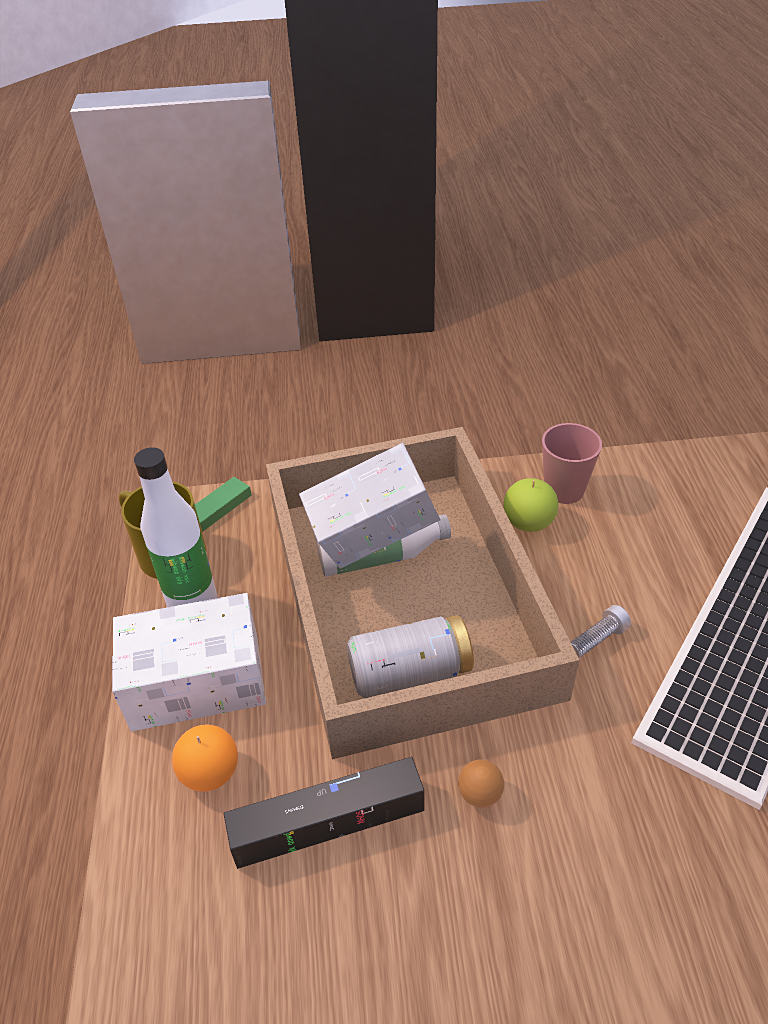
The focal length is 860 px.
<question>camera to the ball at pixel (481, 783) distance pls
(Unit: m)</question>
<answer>0.81 metres</answer>
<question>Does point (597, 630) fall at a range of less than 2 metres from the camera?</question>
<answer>yes</answer>
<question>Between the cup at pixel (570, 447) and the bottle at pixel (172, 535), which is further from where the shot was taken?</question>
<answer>the cup</answer>
